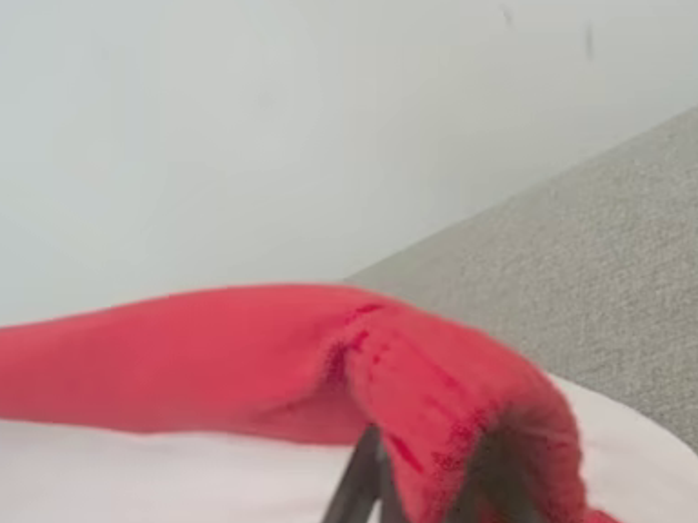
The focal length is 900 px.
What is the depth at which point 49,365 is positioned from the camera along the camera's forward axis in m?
0.176

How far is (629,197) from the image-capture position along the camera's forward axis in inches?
13.10

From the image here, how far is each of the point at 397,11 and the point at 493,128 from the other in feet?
0.299

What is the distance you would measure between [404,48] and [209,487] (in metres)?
0.467

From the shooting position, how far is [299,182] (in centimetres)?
65.2

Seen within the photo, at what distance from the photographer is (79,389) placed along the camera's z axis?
172 mm

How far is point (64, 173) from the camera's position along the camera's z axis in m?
0.709

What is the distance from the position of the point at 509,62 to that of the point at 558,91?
0.035m

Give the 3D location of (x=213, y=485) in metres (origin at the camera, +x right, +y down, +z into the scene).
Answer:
(-0.023, 0.038, 0.152)

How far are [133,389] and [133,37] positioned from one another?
0.512m

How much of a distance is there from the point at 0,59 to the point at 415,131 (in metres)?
0.291

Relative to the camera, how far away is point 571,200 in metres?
0.371

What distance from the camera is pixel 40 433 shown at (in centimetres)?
18.4

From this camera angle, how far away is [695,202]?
0.960 feet

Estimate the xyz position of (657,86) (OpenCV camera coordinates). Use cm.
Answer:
(18.7, -10.6, 54.7)

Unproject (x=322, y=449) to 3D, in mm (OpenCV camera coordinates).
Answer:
(-4, 29, 139)

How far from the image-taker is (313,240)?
0.675 meters
